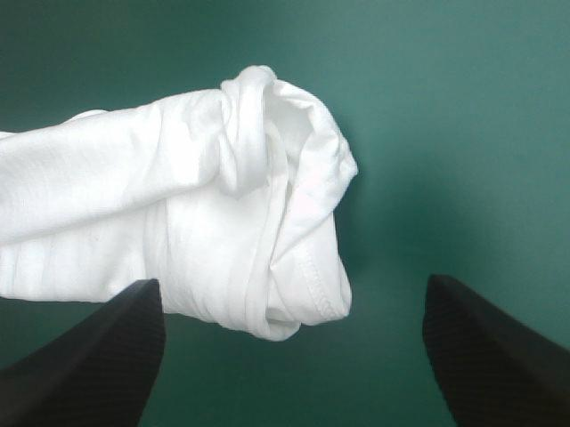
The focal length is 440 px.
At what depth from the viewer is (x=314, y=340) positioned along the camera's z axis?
0.24 m

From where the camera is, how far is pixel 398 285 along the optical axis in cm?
22.7

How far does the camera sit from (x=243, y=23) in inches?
9.88

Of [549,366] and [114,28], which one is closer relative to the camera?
[549,366]

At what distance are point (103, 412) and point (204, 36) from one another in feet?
0.71

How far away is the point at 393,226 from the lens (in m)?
0.23

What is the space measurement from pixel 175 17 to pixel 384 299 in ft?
0.66

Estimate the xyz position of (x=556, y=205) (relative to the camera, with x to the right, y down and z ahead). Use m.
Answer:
(0.127, 0.006, 0.207)

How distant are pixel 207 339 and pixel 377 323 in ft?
0.33

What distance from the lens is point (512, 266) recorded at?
0.21 m

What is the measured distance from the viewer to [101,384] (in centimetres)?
8.7

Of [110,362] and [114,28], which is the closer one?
[110,362]

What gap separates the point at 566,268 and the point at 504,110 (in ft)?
0.26

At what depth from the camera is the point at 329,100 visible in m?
0.24

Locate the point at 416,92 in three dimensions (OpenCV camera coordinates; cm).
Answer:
(6.7, -5.1, 22.5)

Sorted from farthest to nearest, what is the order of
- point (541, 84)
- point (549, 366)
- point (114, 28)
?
point (114, 28) > point (541, 84) > point (549, 366)

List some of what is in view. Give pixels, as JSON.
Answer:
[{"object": "T-shirt", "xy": [268, 231]}]

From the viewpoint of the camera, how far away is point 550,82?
0.684 ft
